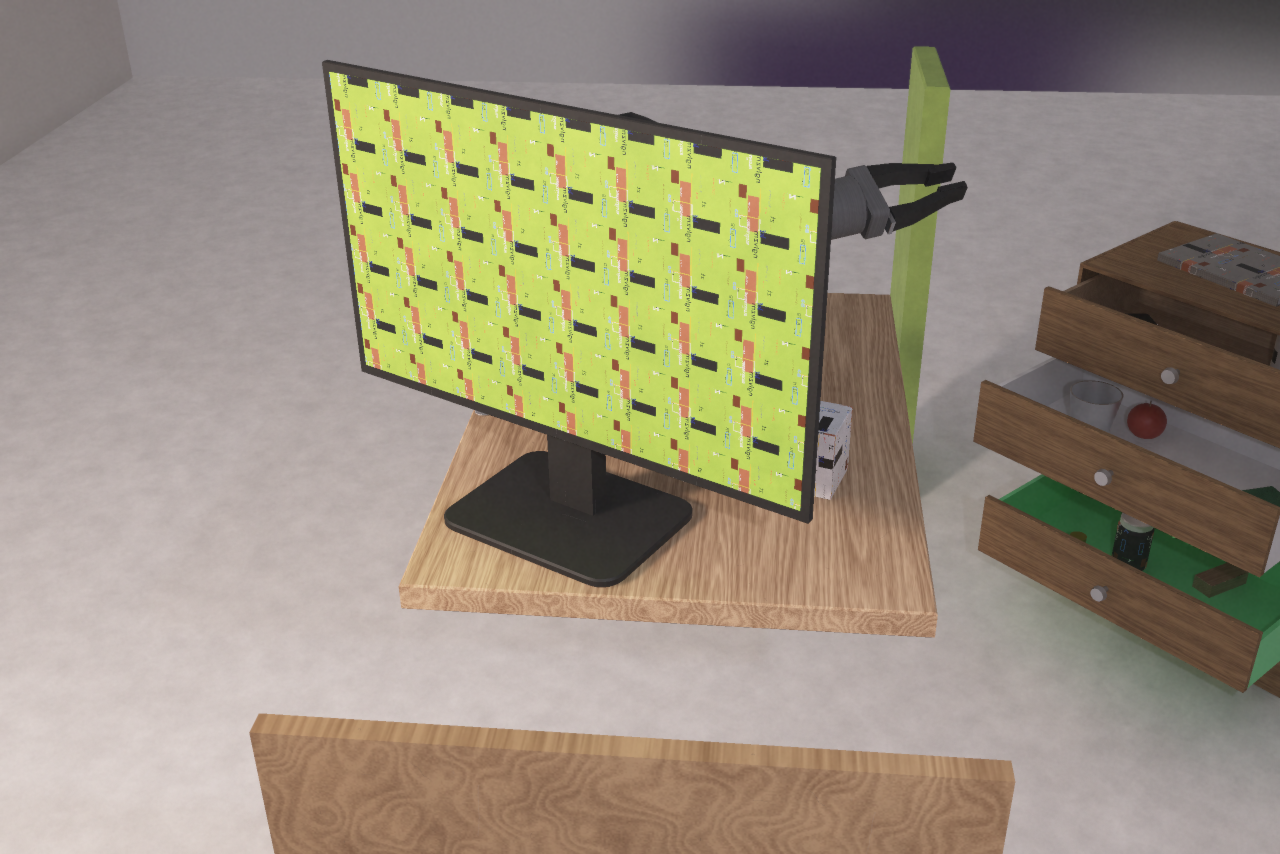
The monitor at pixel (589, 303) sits 4.1 feet from the camera.
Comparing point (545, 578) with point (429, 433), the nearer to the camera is point (545, 578).
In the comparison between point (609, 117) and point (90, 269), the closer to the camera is point (609, 117).
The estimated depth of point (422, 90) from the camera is 4.1 feet.
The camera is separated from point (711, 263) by 3.7 feet.
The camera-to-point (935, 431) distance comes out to 10.4 feet.
